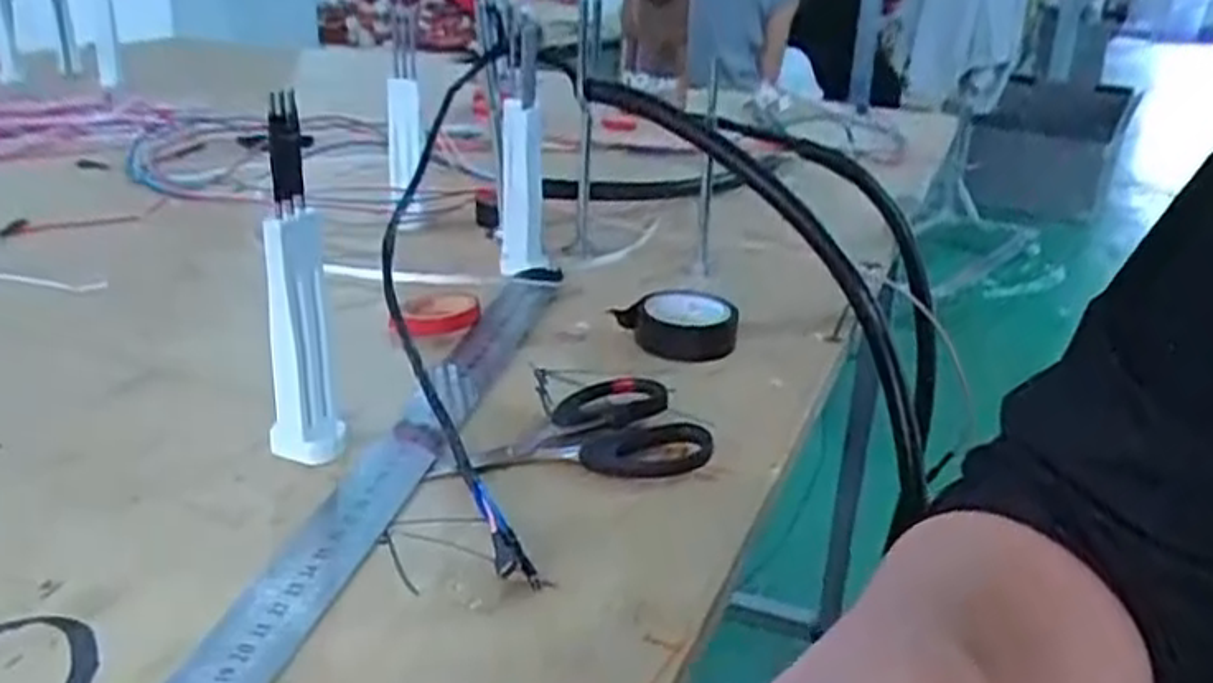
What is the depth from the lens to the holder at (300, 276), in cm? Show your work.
Edge pixels: (292, 90), (309, 466)
Physical size parallel to the image plane ~ 13.9 cm
Size in pixels = sqrt((309 - 292)**2 + (466 - 90)**2) = 376 px
Focal length ~ 990 px
Depth = focal length * physical size / size in pixels = 990 * 13.9 / 376 = 36.6 cm
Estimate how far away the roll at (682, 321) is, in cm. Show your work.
Edge pixels: (610, 312), (738, 312)
Physical size parallel to the image plane ~ 6.7 cm
Size in pixels = 738 - 610 = 128 px
Depth = focal length * physical size / size in pixels = 990 * 6.7 / 128 = 51.8 cm
